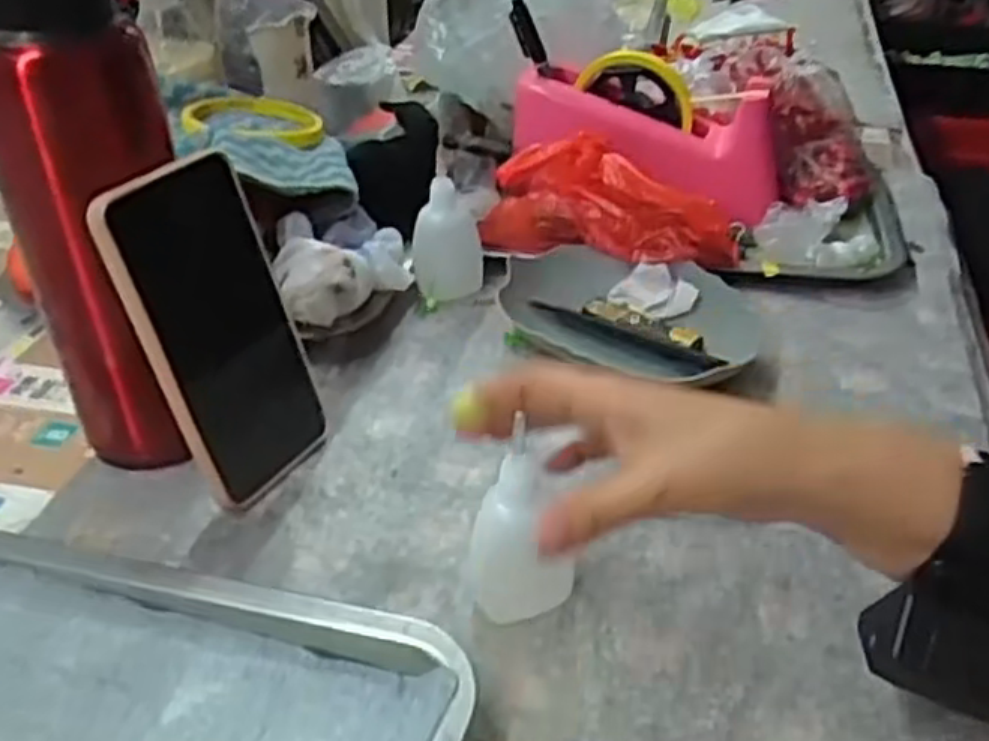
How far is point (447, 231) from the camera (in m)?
0.608
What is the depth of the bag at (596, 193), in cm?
63.0
